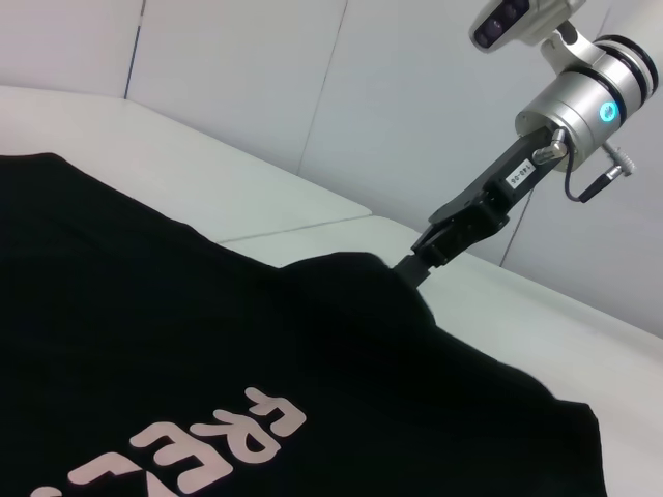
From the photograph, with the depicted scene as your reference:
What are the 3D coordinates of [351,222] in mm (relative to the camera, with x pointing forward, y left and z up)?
(899, -39, 43)

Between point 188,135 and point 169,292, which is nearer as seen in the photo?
point 169,292

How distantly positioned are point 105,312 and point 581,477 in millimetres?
346

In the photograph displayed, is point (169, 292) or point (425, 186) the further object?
point (425, 186)

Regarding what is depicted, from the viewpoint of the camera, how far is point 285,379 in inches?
17.27

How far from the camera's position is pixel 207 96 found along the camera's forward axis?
1.116 meters

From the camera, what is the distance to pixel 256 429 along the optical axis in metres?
0.378

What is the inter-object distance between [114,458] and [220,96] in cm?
87.3

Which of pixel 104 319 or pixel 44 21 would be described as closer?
pixel 104 319

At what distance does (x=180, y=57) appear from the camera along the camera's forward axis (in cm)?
111.8

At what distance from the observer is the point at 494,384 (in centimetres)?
48.8

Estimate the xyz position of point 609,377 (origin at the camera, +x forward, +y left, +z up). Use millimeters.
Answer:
(635, -284, -125)

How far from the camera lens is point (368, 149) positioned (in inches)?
39.78

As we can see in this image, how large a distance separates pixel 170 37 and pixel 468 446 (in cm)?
93.2

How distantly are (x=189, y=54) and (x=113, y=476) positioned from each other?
3.054 feet

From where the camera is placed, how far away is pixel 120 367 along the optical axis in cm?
39.4

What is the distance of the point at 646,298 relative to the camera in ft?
2.814

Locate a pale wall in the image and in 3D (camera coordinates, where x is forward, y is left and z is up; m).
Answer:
[259, 93], at (1.075, 0.110, 0.270)
